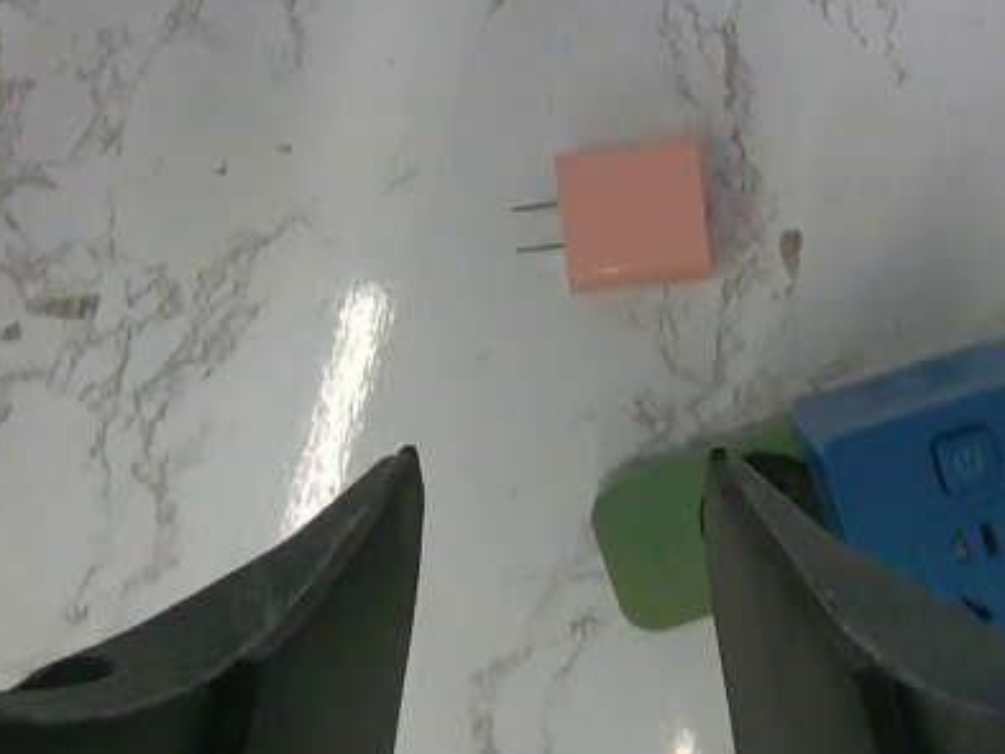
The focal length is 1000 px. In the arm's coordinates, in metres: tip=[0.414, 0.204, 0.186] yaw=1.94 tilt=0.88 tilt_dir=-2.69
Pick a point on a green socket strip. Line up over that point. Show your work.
Green socket strip: at (648, 504)
Spot straight below the gripper: (619, 413)
Error right in the picture ≈ 0.009 m
Error up in the picture ≈ -0.025 m
Picture right, in the arm's axes = (cos(yaw), sin(yaw)) = (cos(1.94), sin(1.94)) = (-0.361, 0.933)
Picture up, in the arm's axes = (-sin(yaw), cos(yaw)) = (-0.933, -0.361)
Move = error right × picture right + error up × picture up = 0.009 × (-0.361, 0.933) + (-0.025) × (-0.933, -0.361) = (0.020, 0.017) m
Target = tip + move = (0.414, 0.204) + (0.020, 0.017) = (0.434, 0.221) m
Length of the move = √(0.020² + 0.017²) = 0.026 m
Lined up to begin with (within 0.02 m)? 0.026 ≥ 0.02, so no
